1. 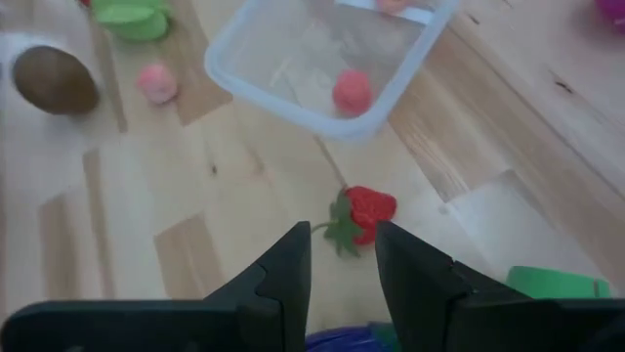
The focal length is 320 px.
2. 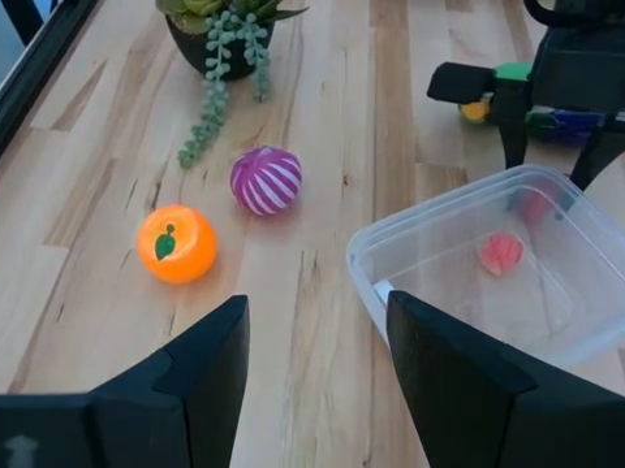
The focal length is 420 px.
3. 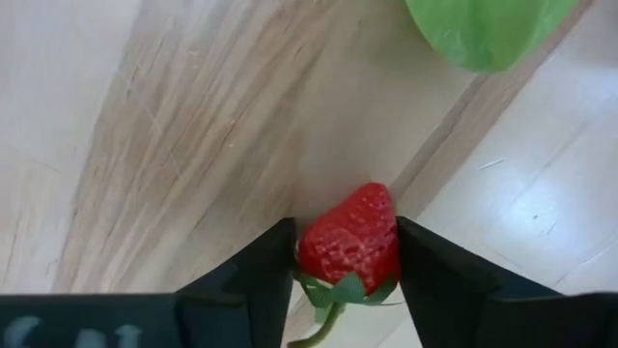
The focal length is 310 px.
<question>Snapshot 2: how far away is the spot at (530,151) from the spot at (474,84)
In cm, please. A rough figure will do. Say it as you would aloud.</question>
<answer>Eleven centimetres.</answer>
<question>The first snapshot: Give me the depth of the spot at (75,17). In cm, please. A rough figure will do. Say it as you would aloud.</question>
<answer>Thirty-four centimetres.</answer>
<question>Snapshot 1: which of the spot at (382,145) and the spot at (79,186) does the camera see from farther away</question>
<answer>The spot at (79,186).</answer>
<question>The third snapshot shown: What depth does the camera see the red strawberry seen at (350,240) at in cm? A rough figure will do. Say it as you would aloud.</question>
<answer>Nine centimetres.</answer>
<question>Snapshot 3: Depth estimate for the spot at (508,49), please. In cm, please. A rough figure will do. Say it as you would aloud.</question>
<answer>Seven centimetres.</answer>
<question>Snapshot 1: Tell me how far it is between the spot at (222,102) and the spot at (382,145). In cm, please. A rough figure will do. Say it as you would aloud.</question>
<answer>Thirteen centimetres.</answer>
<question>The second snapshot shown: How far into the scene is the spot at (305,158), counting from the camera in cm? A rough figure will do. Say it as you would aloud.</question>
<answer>Thirty-seven centimetres.</answer>
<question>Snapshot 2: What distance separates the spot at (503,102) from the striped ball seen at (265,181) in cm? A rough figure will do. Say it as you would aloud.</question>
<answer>Eighteen centimetres.</answer>
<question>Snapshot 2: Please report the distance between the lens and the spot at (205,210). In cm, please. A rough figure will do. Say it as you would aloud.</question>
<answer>Thirty-three centimetres.</answer>
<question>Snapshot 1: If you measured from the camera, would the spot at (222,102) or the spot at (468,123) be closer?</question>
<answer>The spot at (468,123).</answer>
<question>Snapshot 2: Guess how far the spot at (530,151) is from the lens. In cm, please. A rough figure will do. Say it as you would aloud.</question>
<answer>Thirty-nine centimetres.</answer>
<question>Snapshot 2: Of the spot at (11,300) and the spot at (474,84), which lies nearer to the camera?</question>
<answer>The spot at (11,300).</answer>
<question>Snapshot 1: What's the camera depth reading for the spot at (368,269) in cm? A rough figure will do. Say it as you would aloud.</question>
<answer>Eighteen centimetres.</answer>
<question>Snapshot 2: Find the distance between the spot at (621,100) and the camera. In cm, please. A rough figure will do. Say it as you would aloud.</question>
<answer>Twenty-seven centimetres.</answer>
